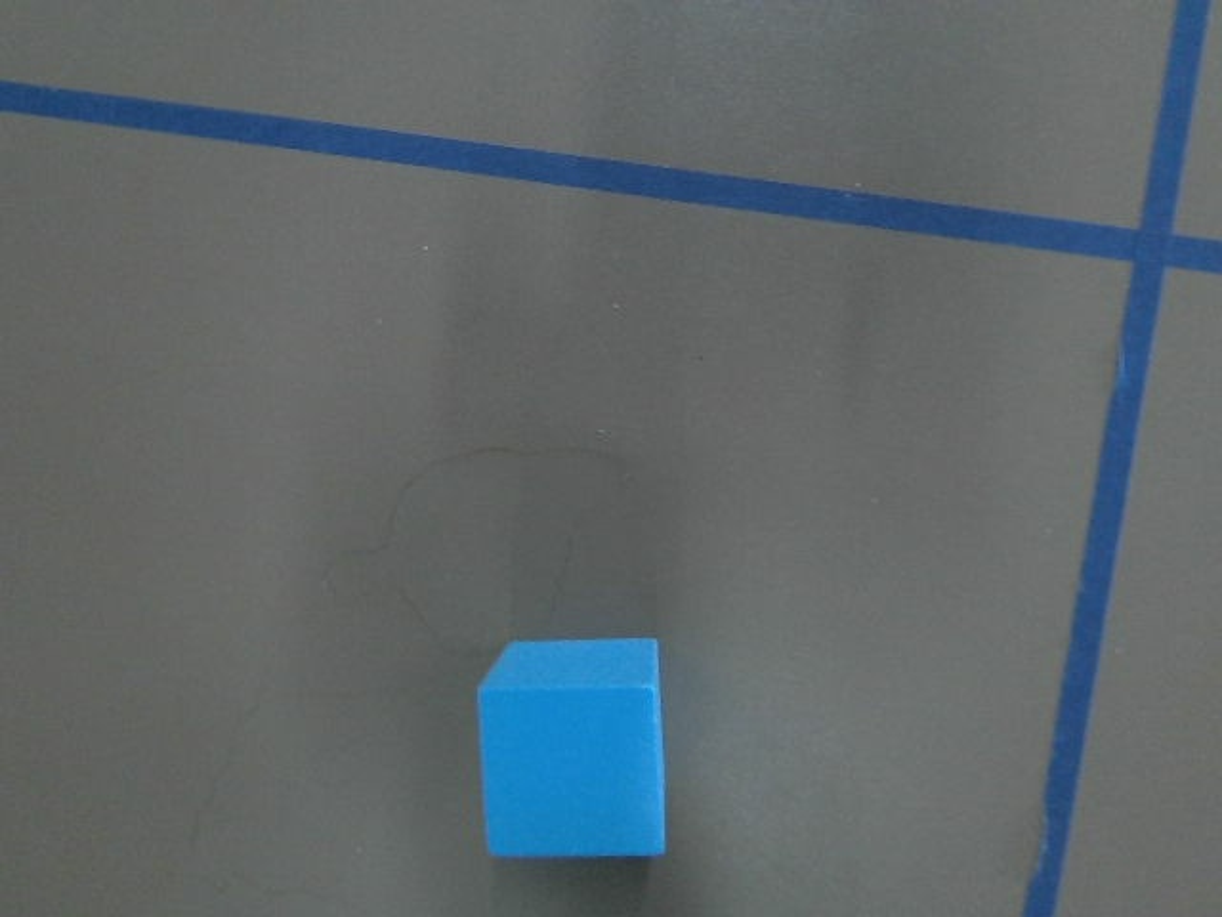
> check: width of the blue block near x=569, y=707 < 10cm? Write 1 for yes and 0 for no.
1
